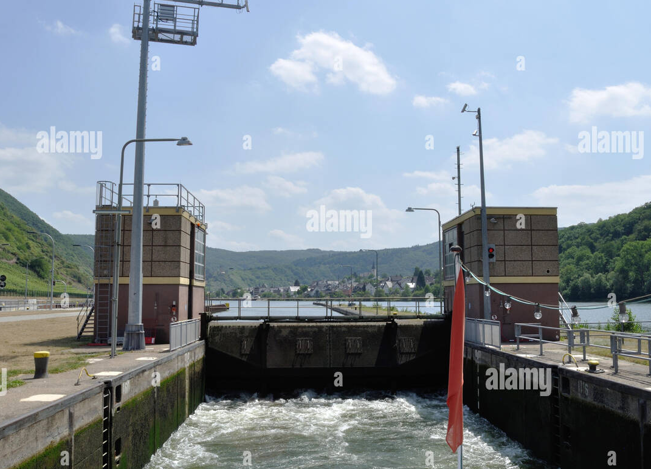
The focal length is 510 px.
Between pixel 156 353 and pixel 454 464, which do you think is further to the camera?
pixel 156 353

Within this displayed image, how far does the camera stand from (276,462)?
13.1m

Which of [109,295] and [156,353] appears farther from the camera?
[109,295]

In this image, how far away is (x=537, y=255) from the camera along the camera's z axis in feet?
72.8

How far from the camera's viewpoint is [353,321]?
2358 centimetres

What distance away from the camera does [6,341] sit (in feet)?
71.4

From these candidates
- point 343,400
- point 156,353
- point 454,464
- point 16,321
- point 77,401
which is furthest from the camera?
point 16,321

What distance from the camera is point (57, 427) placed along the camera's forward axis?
8701 millimetres

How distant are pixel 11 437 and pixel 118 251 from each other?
11214 millimetres

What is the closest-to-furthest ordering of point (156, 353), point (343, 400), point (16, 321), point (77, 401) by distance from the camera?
point (77, 401), point (156, 353), point (343, 400), point (16, 321)

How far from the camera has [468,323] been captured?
839 inches

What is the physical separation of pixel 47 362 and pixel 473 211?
57.3 ft

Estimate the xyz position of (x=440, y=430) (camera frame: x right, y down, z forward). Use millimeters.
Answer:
(3731, 6366, 16310)

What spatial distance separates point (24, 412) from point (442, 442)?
36.2 ft

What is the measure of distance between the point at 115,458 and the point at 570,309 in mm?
17310

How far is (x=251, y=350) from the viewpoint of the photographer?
22.2 m

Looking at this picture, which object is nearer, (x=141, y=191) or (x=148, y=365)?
(x=148, y=365)

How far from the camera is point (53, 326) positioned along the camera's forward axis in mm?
31364

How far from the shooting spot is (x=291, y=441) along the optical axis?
1494 cm

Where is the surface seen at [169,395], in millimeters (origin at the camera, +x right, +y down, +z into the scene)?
(-4777, 4949, 15647)

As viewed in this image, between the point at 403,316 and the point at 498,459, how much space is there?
12243 mm

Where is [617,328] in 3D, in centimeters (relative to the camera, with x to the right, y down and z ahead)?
(1478, 476, 2536)

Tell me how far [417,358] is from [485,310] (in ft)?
13.1
